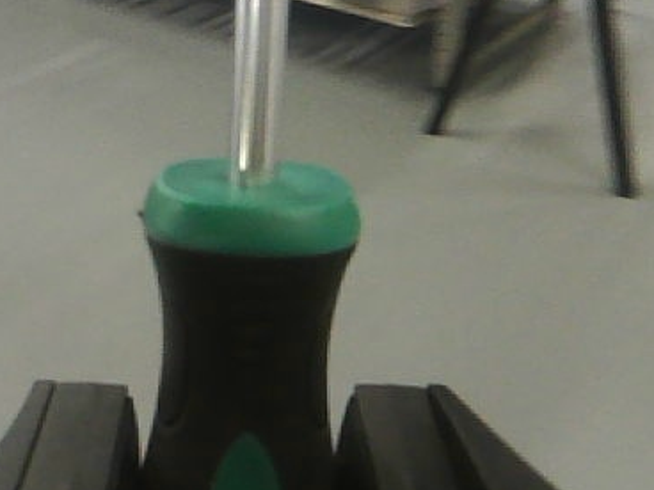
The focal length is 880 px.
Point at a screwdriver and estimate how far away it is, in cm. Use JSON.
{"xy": [251, 233], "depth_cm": 9.3}
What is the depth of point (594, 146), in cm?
229.1
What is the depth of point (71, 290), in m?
1.973
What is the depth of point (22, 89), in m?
2.893
